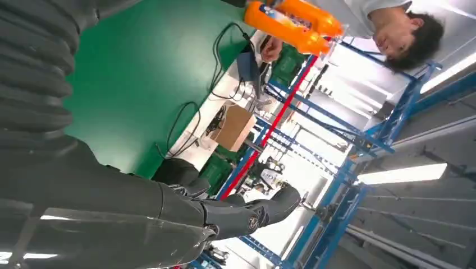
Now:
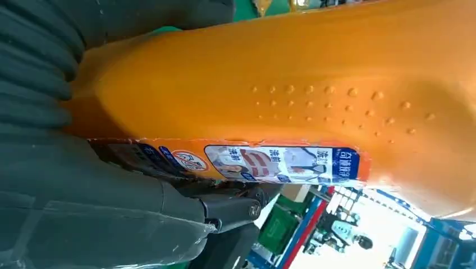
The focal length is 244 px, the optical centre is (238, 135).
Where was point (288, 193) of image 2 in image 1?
[225, 143]
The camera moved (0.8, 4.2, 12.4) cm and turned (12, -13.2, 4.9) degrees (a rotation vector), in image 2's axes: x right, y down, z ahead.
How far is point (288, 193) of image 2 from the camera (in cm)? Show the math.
Same point in image 1: (225, 143)
Lens distortion: small
Without the rotation = (225, 143) rotated by (-12, 13.2, -4.9) degrees = (285, 195)
Shift in x = 285 - 288 = -3 px, too small to triangulate
Depth by eye ~ 99.7 cm
